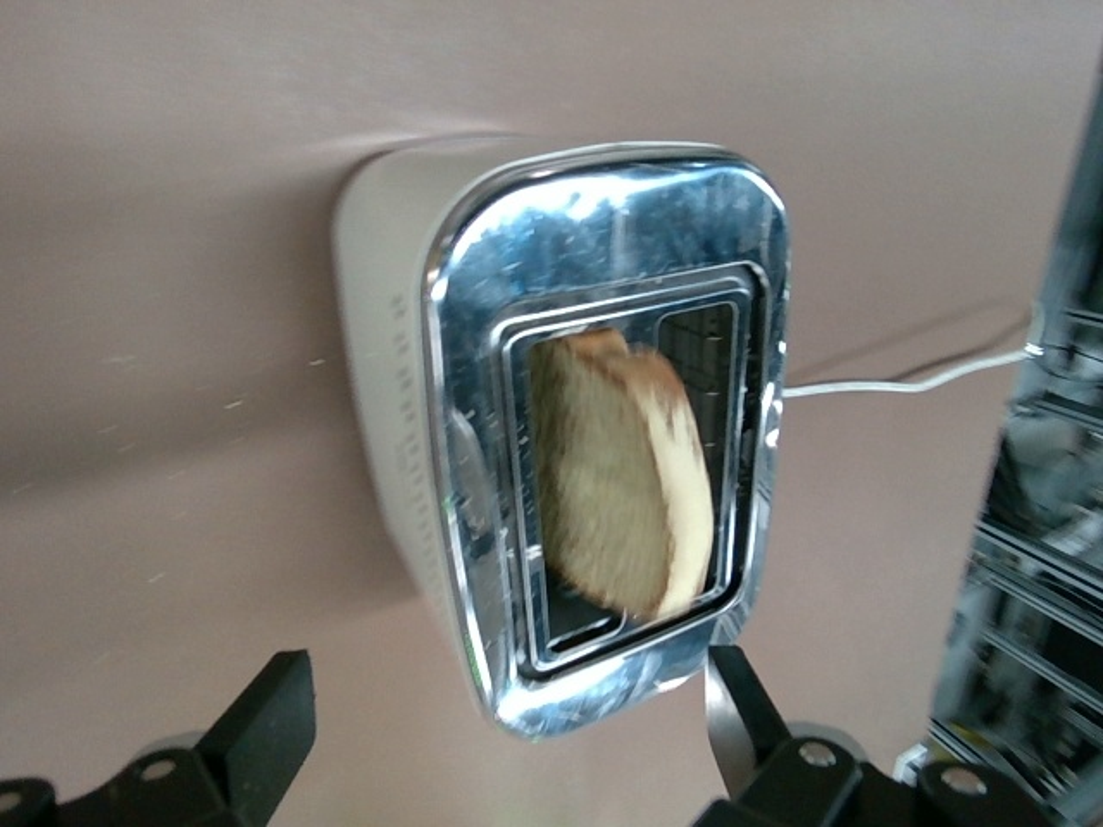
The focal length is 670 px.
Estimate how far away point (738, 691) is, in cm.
12.5
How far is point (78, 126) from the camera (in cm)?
28.7
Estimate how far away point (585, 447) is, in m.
0.231
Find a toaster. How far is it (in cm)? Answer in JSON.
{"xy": [393, 345], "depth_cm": 23.4}
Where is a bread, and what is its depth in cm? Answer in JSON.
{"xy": [617, 474], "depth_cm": 22.2}
